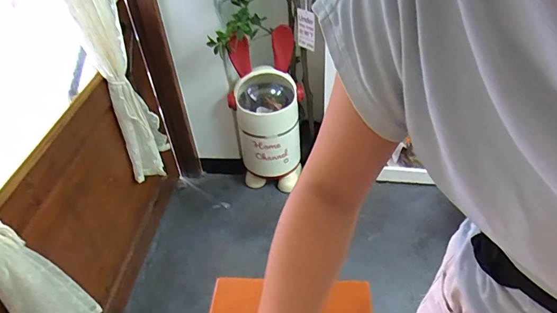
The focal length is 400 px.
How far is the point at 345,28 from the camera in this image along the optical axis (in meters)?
0.286

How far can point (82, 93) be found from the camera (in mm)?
1178

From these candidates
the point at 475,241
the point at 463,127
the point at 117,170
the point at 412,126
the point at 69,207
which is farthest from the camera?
the point at 117,170

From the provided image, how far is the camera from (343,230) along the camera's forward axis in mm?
404

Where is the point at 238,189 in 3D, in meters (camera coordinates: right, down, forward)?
(-0.197, 0.163, 1.975)

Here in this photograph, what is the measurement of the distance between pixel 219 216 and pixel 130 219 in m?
0.387

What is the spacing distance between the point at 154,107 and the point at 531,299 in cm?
156.0

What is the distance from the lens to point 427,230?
1.692 meters

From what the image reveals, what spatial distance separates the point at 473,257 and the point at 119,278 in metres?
1.275

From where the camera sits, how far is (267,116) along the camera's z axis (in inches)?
60.47

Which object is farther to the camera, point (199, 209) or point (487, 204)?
point (199, 209)

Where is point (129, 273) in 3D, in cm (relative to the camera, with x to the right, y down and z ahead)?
(-54.6, 42.8, 147.1)

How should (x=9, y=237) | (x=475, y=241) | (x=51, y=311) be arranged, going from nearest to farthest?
1. (x=475, y=241)
2. (x=9, y=237)
3. (x=51, y=311)

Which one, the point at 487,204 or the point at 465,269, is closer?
the point at 487,204

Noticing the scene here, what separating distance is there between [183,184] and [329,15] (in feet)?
6.124

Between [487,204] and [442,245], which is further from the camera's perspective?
[442,245]

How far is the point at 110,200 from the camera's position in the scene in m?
1.411

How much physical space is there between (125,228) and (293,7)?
3.398 ft

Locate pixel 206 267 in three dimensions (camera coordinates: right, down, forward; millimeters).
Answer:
(-286, 442, 1590)

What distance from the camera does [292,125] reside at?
157.4 centimetres

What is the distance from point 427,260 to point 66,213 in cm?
133.3

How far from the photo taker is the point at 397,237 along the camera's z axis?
64.41 inches

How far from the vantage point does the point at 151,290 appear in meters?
1.547
